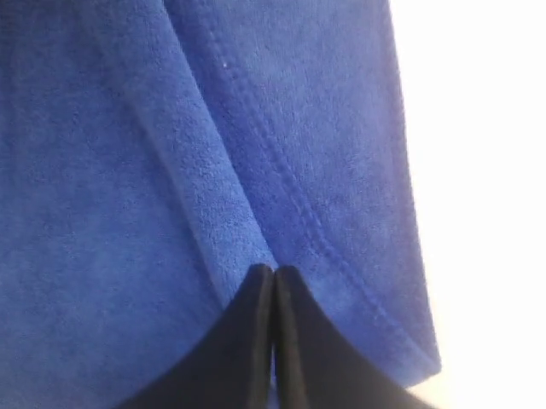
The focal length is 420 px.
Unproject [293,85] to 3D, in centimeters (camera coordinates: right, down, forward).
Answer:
(0.8, -3.7, 15.6)

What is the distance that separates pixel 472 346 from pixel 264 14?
15.0 centimetres

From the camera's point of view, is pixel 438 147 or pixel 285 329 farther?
pixel 438 147

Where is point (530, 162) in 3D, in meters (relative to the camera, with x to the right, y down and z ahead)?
(0.095, -0.009, 0.157)

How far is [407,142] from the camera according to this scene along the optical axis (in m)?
0.159

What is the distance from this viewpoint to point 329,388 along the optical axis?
0.064m

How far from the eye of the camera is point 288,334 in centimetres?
8.2

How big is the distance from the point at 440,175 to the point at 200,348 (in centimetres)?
11.8

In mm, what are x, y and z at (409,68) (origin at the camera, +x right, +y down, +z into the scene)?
(50, -43, 155)

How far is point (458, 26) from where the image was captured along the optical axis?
15.2 centimetres

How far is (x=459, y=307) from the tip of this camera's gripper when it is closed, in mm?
87

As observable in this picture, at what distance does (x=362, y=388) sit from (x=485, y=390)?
0.136m

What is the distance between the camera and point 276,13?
154mm

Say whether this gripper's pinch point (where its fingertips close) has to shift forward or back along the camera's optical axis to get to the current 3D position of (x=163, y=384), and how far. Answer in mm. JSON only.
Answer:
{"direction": "back", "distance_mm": 57}

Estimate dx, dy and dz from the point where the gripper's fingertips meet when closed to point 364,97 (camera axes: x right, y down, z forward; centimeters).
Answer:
(3.5, -6.5, 3.7)

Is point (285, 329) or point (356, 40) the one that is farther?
point (356, 40)

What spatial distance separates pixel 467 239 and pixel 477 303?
0.026 m

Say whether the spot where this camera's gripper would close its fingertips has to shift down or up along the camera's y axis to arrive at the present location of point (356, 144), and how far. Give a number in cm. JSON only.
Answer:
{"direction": "up", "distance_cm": 4.8}

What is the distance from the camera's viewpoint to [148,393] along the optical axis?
0.199 ft

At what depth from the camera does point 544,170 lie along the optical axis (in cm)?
15.7

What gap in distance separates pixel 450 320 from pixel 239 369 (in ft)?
0.410

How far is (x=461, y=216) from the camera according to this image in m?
0.161

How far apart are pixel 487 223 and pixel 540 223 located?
0.019 m

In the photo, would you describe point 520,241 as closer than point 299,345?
No

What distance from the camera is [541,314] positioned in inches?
6.43
